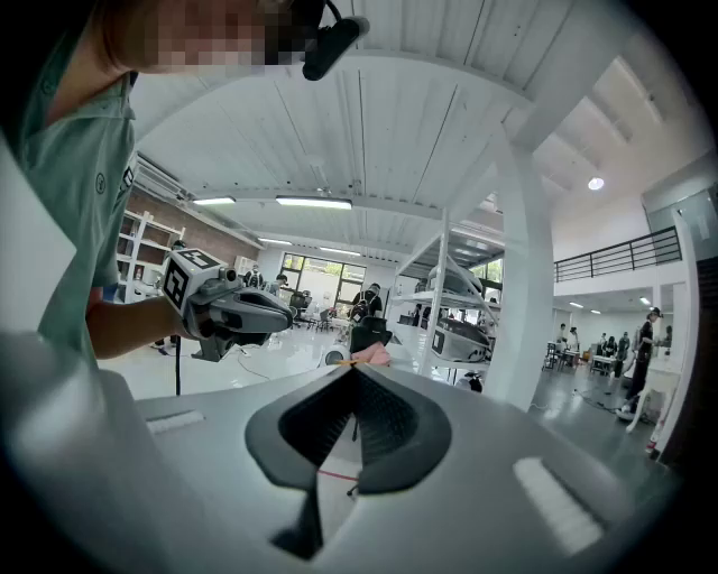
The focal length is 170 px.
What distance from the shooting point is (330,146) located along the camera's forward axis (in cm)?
165.9

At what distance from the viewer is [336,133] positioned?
1.472m

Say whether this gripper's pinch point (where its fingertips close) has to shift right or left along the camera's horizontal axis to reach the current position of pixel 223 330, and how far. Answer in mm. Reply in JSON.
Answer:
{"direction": "left", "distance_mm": 180}

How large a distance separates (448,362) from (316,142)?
249.7 cm

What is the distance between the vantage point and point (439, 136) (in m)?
1.240

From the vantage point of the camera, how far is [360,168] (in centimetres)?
198.1

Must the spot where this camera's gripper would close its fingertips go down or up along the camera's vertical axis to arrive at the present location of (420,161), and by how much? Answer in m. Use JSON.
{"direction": "up", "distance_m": 1.503}

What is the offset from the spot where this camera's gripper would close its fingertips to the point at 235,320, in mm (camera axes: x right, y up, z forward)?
(-146, 11, 79)

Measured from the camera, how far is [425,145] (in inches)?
54.82

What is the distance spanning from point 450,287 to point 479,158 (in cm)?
147.7

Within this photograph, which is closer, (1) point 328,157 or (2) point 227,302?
(2) point 227,302

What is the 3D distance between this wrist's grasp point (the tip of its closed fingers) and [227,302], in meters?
0.185

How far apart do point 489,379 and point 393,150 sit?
7.477ft

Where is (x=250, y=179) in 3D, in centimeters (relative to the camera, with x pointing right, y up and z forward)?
(-185.8, 187.9, 241.7)

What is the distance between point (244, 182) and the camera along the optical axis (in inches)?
97.83

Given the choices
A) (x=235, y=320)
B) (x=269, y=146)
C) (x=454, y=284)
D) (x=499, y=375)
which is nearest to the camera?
(x=235, y=320)

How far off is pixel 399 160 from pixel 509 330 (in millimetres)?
2015

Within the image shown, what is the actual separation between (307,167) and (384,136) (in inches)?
46.65

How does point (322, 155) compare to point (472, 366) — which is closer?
point (472, 366)

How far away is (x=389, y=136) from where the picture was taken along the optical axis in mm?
1398

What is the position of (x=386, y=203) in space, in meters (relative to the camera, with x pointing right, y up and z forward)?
(0.481, 1.334, 2.542)

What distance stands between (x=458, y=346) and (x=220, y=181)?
14.082 ft

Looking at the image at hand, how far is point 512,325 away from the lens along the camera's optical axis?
770mm

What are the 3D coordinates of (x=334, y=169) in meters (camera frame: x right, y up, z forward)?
(-0.297, 1.614, 2.068)

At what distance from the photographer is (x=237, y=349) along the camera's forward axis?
262.4 cm

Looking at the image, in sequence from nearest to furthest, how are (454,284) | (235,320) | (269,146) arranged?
(235,320) → (454,284) → (269,146)

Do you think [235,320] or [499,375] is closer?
[235,320]
